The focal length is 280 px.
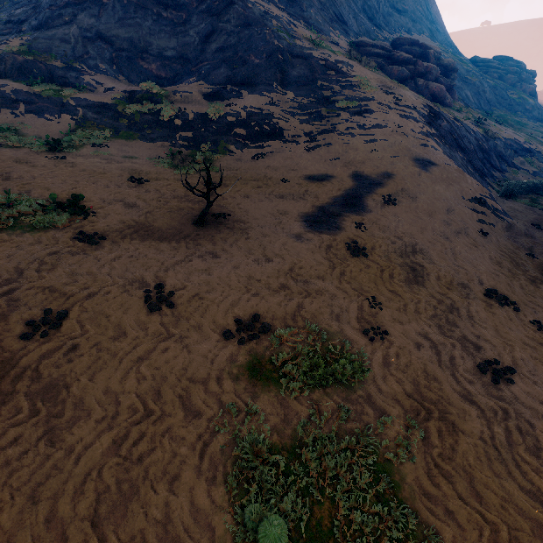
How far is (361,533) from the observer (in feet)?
9.96

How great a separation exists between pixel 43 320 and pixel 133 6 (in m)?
26.3

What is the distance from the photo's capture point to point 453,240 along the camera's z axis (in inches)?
383

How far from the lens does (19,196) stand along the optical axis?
849cm

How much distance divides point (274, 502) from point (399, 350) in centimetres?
348

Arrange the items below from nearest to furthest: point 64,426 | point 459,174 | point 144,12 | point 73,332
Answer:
point 64,426
point 73,332
point 459,174
point 144,12

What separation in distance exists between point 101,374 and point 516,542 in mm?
5632

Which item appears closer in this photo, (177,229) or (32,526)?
(32,526)

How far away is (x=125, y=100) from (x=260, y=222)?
1418 cm

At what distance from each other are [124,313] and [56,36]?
82.6ft

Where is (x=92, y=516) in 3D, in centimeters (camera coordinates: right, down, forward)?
(-183, 250, 287)

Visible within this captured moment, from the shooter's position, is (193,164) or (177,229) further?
(193,164)

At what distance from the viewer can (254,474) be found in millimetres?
3321

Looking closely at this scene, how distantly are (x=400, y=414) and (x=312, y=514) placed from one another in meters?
1.99

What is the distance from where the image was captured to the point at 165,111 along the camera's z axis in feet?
53.3

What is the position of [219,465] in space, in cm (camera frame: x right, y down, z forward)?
(-63, 236, 340)

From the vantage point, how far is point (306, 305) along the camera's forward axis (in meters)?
6.12

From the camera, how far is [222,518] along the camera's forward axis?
2972 millimetres

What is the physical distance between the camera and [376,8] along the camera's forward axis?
44.8 meters

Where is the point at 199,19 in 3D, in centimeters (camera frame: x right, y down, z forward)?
(-536, -1868, 2090)

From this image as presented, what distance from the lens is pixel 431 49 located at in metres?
31.5

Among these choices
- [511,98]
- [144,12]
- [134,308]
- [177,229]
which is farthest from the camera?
[511,98]

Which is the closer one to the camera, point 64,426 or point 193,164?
point 64,426
